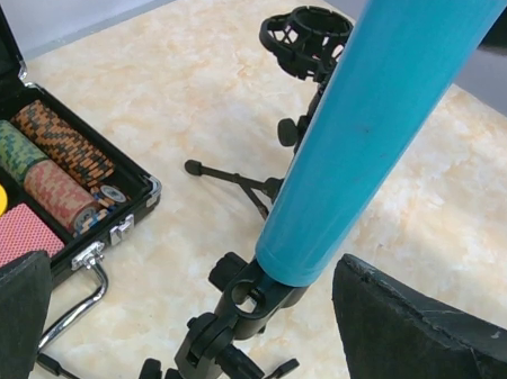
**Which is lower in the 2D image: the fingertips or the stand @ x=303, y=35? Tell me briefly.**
The fingertips are lower in the 2D image.

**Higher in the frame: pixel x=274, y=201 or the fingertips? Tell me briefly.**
In the frame, pixel x=274, y=201 appears higher than the fingertips.

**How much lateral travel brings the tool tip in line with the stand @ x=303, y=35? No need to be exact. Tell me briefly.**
About 92 millimetres to the right.

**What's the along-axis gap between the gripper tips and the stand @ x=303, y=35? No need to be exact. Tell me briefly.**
Around 272 millimetres to go.

